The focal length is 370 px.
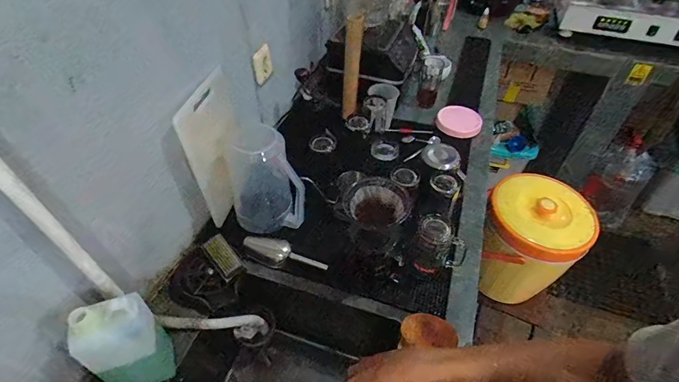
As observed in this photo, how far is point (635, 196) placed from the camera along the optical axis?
181.5 centimetres

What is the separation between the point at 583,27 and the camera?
4.400ft

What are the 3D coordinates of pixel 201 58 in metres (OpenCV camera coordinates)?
(-0.272, -0.262, 0.740)

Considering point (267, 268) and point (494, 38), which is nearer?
point (267, 268)

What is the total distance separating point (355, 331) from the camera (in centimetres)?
77.1

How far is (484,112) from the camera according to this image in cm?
176.6

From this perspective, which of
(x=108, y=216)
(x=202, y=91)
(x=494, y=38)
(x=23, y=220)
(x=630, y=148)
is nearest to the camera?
(x=23, y=220)

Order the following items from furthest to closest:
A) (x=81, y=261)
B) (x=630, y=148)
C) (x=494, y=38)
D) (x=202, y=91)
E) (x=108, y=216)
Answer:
(x=630, y=148)
(x=494, y=38)
(x=202, y=91)
(x=108, y=216)
(x=81, y=261)

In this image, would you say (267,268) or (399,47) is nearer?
(267,268)

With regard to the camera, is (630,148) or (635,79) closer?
(635,79)

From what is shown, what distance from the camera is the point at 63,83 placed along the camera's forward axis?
0.475 meters

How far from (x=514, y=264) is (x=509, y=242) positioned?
0.075 meters

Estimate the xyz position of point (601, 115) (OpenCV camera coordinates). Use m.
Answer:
(1.092, -0.313, 1.563)

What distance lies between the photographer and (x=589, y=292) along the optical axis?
6.718 ft

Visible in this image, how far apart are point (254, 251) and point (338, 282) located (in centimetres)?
18.9

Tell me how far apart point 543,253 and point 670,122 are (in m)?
1.014

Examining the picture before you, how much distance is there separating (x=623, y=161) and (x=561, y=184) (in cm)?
86.1

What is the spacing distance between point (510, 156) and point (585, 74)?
0.518 meters

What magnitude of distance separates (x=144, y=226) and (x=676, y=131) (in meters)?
1.971

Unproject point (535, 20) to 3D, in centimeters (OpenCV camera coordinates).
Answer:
(80.9, -70.3, 154.3)

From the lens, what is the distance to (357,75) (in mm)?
1064

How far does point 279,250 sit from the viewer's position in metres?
0.780

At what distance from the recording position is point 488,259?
1.100 m
